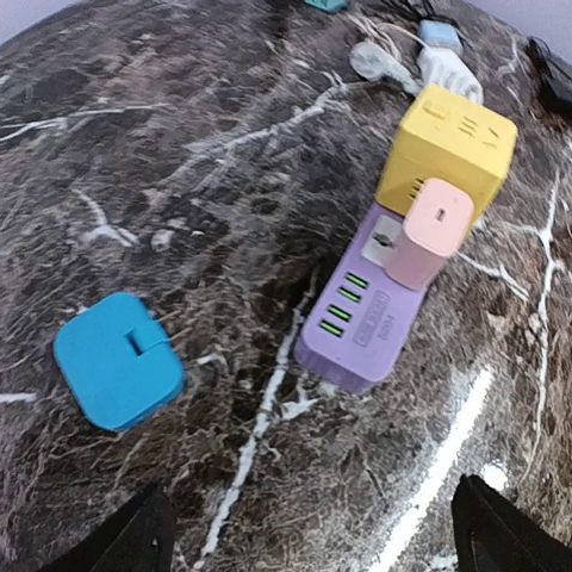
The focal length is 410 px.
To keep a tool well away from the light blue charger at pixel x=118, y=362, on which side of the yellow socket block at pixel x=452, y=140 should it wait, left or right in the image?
right
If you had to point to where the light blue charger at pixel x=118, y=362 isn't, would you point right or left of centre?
right
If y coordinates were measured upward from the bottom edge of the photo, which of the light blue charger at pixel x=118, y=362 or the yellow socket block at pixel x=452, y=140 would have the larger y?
the yellow socket block
